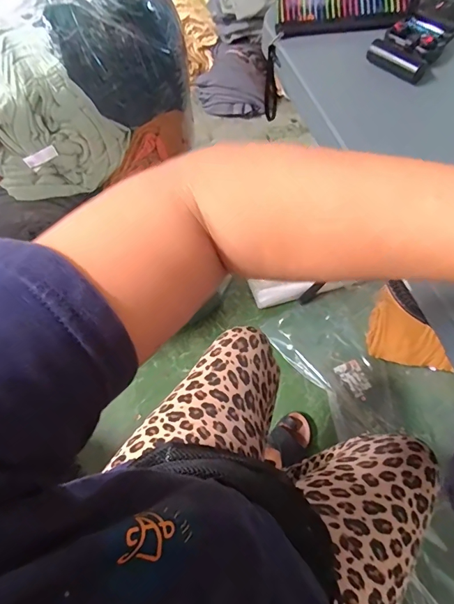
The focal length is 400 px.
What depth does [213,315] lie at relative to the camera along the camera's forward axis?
1191mm

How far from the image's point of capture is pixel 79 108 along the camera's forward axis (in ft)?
1.92

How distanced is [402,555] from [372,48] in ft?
2.16

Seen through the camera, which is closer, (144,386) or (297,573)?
(297,573)

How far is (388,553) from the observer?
1.550 ft

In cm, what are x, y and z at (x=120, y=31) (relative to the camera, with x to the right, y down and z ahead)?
(-13.9, -35.4, 55.9)

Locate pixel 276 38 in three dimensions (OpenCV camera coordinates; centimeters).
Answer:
(7.4, -38.7, 62.3)

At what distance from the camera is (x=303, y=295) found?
3.880ft

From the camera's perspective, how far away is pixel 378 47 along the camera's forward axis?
56.2 cm

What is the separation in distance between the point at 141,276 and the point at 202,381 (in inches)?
17.58

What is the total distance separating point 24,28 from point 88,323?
54.9cm

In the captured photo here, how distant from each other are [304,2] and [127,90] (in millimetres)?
301

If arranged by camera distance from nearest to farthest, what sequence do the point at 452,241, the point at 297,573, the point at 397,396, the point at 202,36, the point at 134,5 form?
1. the point at 452,241
2. the point at 297,573
3. the point at 134,5
4. the point at 397,396
5. the point at 202,36

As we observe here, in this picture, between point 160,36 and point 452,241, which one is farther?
point 160,36

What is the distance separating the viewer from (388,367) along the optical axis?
1089 millimetres

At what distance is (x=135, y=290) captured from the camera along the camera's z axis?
189 millimetres

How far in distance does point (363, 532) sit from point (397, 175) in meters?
0.46

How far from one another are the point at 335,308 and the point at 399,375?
0.26 m

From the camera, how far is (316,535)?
38.5 centimetres

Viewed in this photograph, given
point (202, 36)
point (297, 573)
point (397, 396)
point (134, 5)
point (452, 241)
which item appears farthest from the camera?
point (202, 36)

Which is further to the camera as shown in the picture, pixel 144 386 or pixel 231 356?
pixel 144 386

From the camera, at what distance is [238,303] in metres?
1.21

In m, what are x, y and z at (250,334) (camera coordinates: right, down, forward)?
(0.041, 0.058, 0.689)
